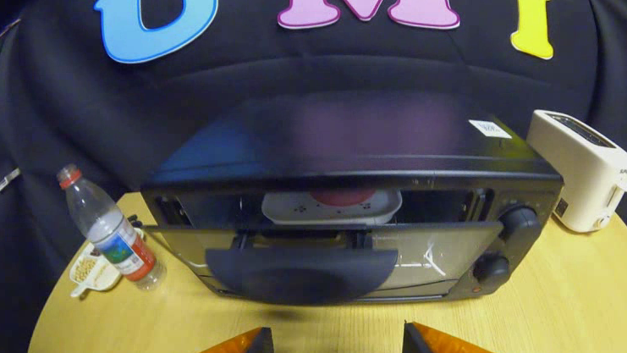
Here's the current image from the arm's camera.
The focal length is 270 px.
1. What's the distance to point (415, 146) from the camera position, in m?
0.172 m.
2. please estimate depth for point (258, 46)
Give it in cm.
50.6 cm.
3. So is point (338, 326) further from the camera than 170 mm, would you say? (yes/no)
Yes.
